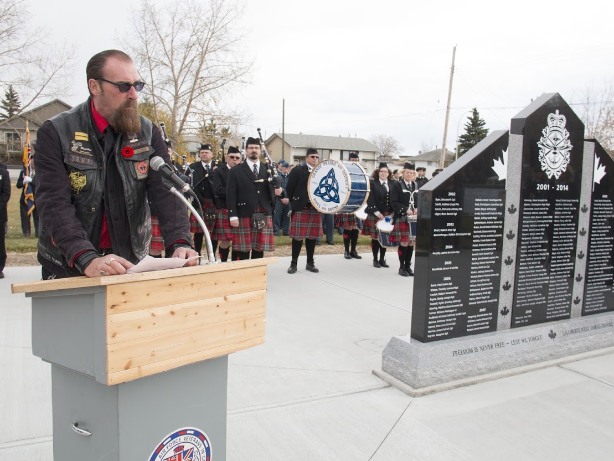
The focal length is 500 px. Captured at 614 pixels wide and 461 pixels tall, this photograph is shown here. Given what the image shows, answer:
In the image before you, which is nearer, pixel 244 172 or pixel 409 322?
pixel 409 322

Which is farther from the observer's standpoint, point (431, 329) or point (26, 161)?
point (26, 161)

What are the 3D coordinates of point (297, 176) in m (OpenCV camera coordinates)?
(-0.15, -0.81, 7.43)

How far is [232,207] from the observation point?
6.34 metres

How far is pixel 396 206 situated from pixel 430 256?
447cm

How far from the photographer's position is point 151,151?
7.22ft

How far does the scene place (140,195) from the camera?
2201 millimetres

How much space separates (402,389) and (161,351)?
6.98 feet

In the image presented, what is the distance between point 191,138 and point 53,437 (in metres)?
31.2

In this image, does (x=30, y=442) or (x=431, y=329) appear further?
(x=431, y=329)

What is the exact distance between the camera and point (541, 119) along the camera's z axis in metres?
3.80

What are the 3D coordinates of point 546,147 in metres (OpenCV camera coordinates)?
(1.85, -0.64, 3.83)

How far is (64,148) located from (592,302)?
425 cm

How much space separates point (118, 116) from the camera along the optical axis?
2.04 meters

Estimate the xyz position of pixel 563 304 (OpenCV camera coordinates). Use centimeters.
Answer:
(211, 61, 407)

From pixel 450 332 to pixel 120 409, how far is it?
2490 mm

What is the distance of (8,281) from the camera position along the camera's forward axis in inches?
234

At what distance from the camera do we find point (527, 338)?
375 centimetres

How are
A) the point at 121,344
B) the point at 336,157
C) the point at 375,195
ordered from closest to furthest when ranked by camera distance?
the point at 121,344 < the point at 375,195 < the point at 336,157

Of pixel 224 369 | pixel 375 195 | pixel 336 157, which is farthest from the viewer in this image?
pixel 336 157

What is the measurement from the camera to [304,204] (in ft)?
24.1

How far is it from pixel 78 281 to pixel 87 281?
0.06m

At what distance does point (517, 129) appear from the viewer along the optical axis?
12.2ft
